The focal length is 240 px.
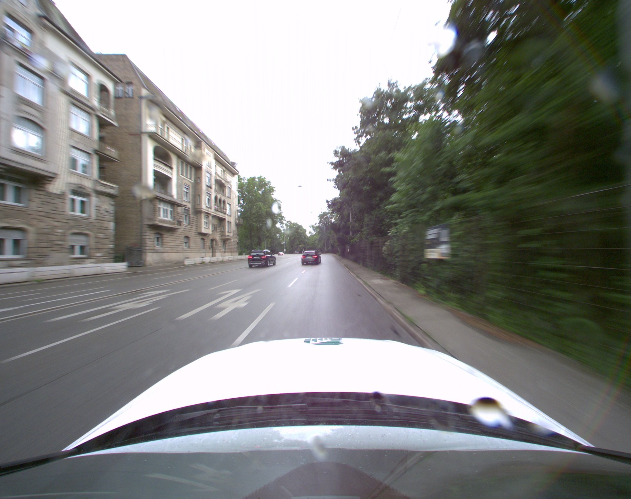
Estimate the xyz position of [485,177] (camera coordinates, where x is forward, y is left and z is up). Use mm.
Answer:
(5284, -3712, 1547)

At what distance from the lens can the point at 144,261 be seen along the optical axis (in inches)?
1015

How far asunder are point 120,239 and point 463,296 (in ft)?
107

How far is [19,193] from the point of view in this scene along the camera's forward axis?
51.7 ft

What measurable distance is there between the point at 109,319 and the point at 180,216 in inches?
1207

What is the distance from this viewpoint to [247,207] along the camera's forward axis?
64719 mm

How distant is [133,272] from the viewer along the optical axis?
20401 millimetres

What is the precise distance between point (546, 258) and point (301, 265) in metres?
20.3

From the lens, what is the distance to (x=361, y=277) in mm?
11259

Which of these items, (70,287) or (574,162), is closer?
(574,162)

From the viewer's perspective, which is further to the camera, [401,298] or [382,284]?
[382,284]

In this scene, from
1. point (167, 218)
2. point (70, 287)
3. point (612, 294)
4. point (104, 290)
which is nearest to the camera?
point (612, 294)

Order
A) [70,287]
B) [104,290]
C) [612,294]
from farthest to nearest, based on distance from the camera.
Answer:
1. [70,287]
2. [104,290]
3. [612,294]

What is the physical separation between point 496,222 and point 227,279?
1177 cm

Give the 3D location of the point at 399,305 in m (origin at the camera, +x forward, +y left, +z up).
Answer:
(5.66, -1.91, -1.35)

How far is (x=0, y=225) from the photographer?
564 inches

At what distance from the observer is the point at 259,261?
68.1ft

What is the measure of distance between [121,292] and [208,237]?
32.3 meters

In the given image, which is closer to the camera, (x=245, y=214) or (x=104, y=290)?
(x=104, y=290)

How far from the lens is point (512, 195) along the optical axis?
3.58 meters

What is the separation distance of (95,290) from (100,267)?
33.1ft

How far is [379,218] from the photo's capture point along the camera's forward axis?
50.7 feet

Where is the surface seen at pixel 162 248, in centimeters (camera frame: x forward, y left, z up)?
(2837, 1886, -7)
